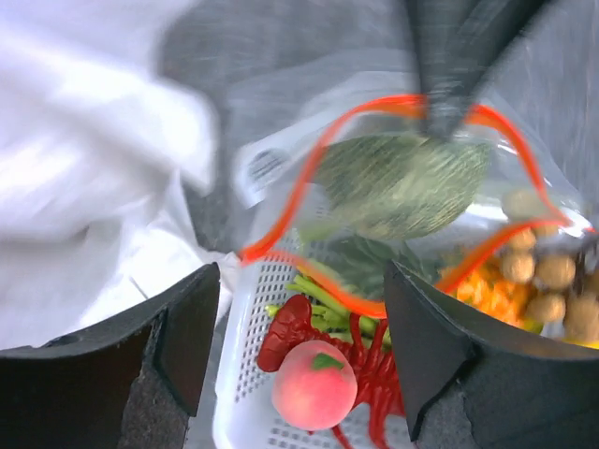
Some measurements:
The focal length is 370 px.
Compute the depth of the pale-green netted melon near <402, 182> in camera coordinates. (in centimeters) A rough figure will do. In this image, the depth of the pale-green netted melon near <402, 182> is roughly 18 cm.
Compute the depth of the pink-red peach near <314, 383> in camera coordinates. (in centimeters) A rough figure will do. In this image, the depth of the pink-red peach near <314, 383> is roughly 29 cm.
Compute the depth of the surface at <12, 267> in camera coordinates. (in centimeters) A rough figure will do. In this image, the depth of the surface at <12, 267> is roughly 42 cm.
Compute the depth of the surface at <129, 424> in camera coordinates. (in centimeters) A rough figure will do. In this image, the depth of the surface at <129, 424> is roughly 7 cm.
Compute the depth of the surface at <451, 91> in camera coordinates. (in centimeters) A rough figure will do. In this image, the depth of the surface at <451, 91> is roughly 16 cm.
Compute the depth of the surface at <241, 24> in camera coordinates. (in centimeters) A rough figure will do. In this image, the depth of the surface at <241, 24> is roughly 45 cm.
What distance is the surface at <318, 54> from the camera at? (in centimeters) A rough figure will do. The surface at <318, 54> sits 44 cm from the camera.
For this image, determine the depth of the surface at <483, 18>. (in centimeters) A rough figure will do. The camera is separated from the surface at <483, 18> by 15 cm.
